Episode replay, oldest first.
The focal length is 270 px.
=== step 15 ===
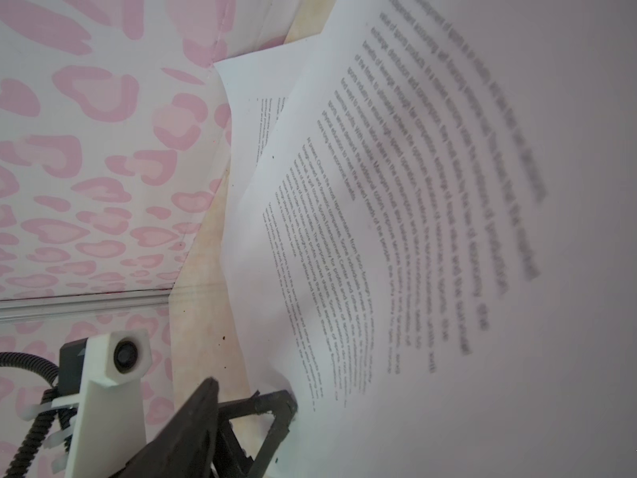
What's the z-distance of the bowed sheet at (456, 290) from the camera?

103 mm

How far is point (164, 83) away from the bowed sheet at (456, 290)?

286 mm

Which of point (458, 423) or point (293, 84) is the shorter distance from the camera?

Point (458, 423)

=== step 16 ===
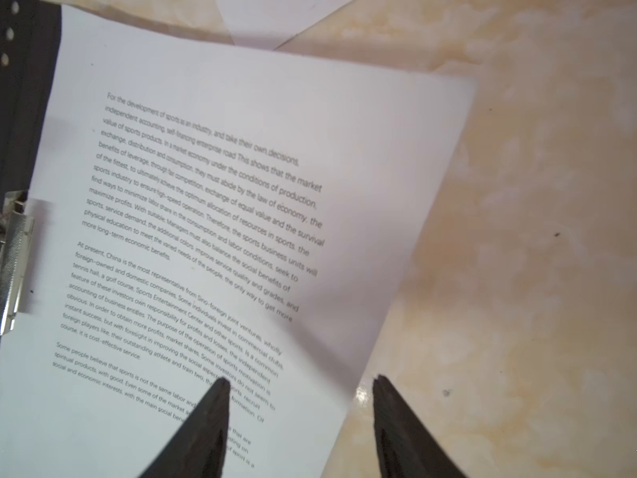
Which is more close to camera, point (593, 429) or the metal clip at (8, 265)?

The metal clip at (8, 265)

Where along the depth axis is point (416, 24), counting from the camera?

151 mm

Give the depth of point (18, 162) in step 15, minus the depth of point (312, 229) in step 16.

116 mm

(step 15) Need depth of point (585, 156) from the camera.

77 mm

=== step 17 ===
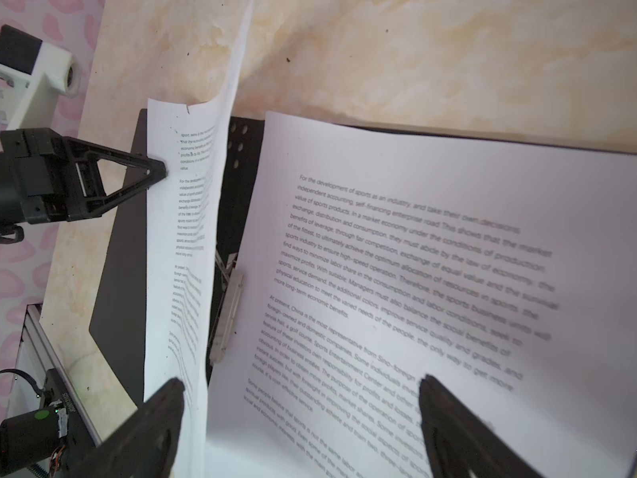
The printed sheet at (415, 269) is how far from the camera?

150 mm

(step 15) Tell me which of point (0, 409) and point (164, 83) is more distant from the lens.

Point (0, 409)

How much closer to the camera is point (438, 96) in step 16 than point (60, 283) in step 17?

292 mm

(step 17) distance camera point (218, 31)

275 mm

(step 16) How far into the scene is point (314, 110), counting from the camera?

143 mm

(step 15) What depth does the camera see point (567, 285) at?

80 mm

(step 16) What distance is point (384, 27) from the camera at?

151 mm

